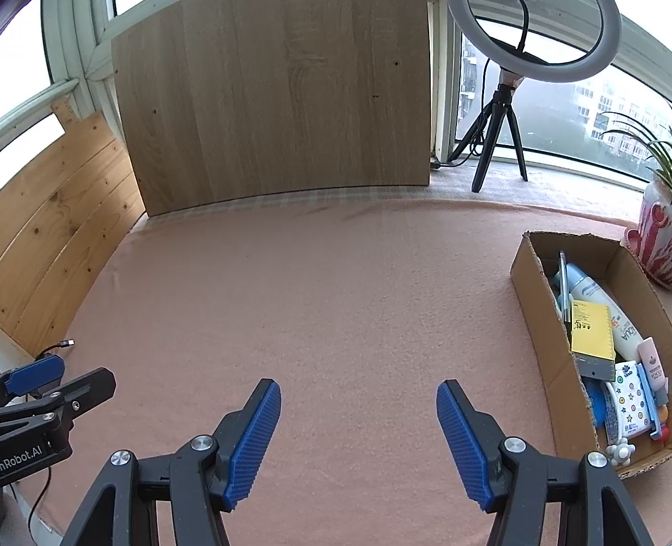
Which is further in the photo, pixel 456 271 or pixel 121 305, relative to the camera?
pixel 121 305

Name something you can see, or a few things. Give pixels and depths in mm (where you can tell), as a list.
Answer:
- tripod (526, 24)
- pink tube (654, 365)
- white bottle (617, 319)
- yellow packet (592, 330): 204 mm
- potted plant (671, 231)
- brown cardboard box (540, 281): 230 mm

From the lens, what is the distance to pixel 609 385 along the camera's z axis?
0.161 m

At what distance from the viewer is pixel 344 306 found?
311 millimetres

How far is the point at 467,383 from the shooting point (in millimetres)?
233

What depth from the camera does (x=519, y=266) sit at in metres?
0.283

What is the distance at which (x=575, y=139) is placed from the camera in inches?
18.87

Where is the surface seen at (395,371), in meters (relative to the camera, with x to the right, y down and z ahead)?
(0.053, 0.087, 0.252)

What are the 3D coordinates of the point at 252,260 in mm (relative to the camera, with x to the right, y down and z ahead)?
(-109, -18, 382)

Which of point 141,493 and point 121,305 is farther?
point 121,305

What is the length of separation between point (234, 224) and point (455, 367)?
0.374 meters

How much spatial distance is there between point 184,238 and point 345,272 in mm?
290

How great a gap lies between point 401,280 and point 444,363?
0.360 feet

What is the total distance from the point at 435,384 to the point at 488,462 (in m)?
0.190

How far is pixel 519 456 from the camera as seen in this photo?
6.0 cm

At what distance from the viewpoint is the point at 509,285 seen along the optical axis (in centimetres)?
30.3

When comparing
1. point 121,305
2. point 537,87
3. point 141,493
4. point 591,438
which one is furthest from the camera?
point 537,87

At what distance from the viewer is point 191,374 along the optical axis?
0.273 metres
